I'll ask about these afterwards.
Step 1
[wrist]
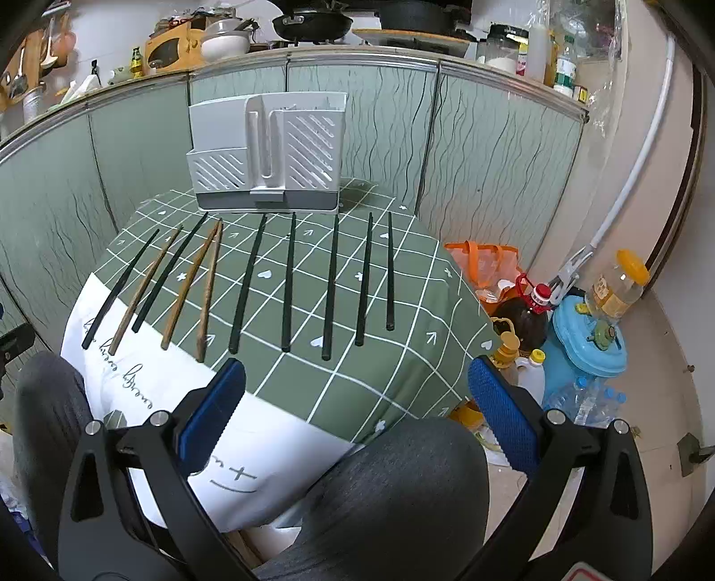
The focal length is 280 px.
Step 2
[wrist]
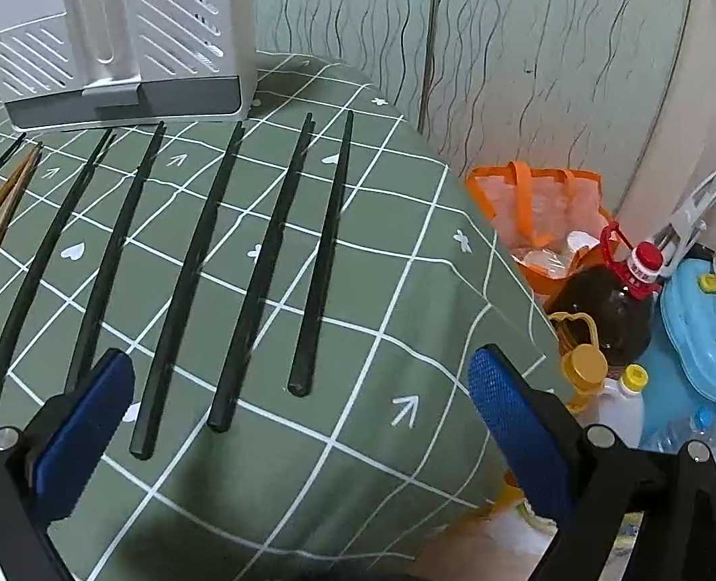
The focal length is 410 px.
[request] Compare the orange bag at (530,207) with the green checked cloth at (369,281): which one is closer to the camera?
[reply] The green checked cloth.
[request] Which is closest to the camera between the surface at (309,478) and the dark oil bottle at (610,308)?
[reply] The surface at (309,478).
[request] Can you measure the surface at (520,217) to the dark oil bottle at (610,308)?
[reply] 194 millimeters.
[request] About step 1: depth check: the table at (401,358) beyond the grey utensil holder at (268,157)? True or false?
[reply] False.
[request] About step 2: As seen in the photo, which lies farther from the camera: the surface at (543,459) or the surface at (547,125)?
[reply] The surface at (547,125).
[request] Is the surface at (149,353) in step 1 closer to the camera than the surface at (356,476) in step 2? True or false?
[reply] False.
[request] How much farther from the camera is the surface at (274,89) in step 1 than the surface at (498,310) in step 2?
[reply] 471 millimeters.
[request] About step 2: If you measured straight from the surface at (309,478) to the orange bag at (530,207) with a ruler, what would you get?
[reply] 535 millimeters.
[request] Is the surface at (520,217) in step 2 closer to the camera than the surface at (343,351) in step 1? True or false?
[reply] False.
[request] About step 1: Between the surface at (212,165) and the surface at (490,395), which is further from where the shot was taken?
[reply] The surface at (212,165).
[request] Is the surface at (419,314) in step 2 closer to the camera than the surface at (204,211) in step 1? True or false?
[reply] True.
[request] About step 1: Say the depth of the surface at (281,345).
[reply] 238 millimeters.
